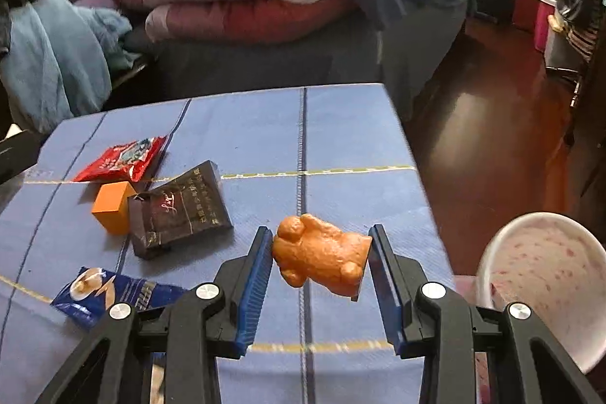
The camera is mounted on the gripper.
Q: How much distance lies between the orange bear at (x=318, y=254) and the white bin at (x=553, y=281), point to point? Reply in plain English.
A: The distance is about 17.9 in.
Q: Planning a pinch grasp on the orange bear at (x=318, y=254): how wide is it? Reply in plain English.
A: Best guess: 0.9 in.
Q: Camera-wise, the white bin at (x=553, y=281) or the orange bear at (x=318, y=254), which is closer? Reply in plain English.
A: I'd say the orange bear.
